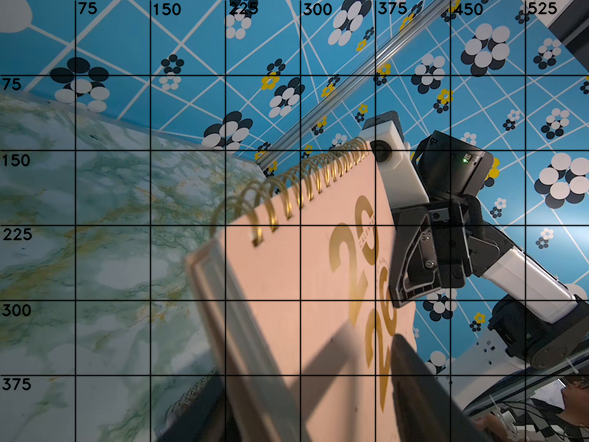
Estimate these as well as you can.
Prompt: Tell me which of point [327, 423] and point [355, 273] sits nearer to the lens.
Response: Point [327, 423].

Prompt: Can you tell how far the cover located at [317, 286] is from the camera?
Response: Approximately 8 cm.

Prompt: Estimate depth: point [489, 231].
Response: Approximately 27 cm.

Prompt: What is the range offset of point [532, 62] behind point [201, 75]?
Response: Approximately 13 cm.

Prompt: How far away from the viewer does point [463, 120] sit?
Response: Approximately 72 cm.

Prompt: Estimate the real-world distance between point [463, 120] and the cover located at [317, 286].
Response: Approximately 88 cm.

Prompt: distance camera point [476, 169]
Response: Approximately 24 cm.

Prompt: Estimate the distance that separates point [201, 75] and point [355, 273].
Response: Approximately 55 cm.

